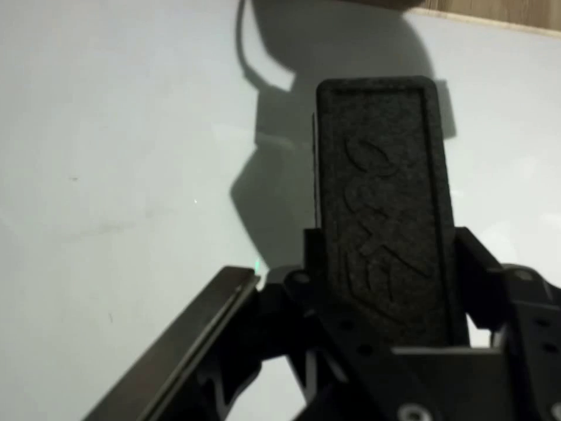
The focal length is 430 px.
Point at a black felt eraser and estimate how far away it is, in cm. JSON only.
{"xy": [387, 204], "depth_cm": 15.4}
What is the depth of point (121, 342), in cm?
25.2
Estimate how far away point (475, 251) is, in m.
0.143
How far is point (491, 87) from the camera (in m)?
0.401
